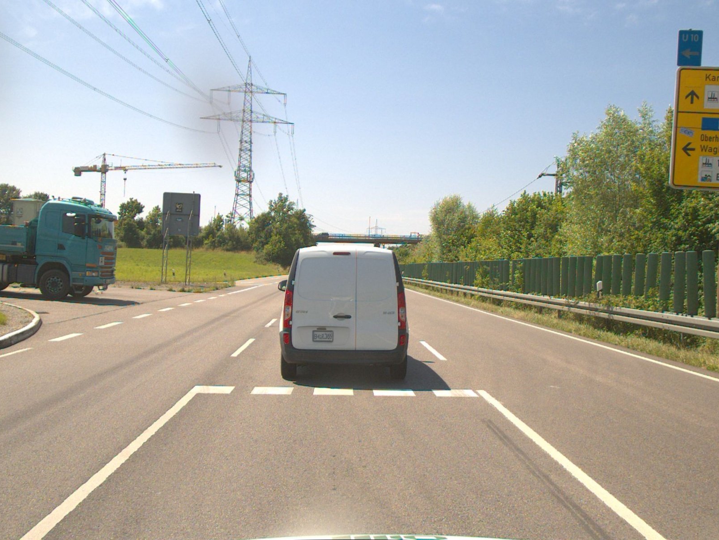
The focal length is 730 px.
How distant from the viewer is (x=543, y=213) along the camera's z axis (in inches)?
1327

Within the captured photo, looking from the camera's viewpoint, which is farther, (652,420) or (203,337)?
(203,337)

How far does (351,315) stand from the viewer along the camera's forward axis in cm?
941

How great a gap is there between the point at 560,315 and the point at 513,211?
50.9 feet

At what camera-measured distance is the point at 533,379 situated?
10252 millimetres

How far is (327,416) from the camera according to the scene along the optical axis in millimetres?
7487

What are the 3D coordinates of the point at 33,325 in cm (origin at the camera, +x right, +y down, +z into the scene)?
(-715, 116, 1584)

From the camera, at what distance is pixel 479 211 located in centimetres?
6190

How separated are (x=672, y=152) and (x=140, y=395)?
12.3 metres

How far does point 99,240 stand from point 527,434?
72.0 ft

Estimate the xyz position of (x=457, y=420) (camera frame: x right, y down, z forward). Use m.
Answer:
(0.99, 1.45, 7.39)

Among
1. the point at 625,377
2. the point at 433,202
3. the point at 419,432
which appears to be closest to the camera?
the point at 419,432

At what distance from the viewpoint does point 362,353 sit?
931 cm

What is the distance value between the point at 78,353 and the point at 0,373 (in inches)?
95.2

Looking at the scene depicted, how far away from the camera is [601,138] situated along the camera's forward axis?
2572 cm

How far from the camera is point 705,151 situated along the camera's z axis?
1570 centimetres

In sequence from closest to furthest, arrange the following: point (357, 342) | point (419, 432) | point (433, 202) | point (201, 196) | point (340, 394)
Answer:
point (419, 432), point (340, 394), point (357, 342), point (201, 196), point (433, 202)

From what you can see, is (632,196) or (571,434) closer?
(571,434)

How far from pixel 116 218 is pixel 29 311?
25.3 feet

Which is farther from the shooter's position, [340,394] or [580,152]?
[580,152]

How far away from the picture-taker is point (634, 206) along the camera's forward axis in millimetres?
24033

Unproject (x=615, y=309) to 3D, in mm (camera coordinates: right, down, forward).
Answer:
(6093, 897, 17359)

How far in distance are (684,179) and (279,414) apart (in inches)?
466
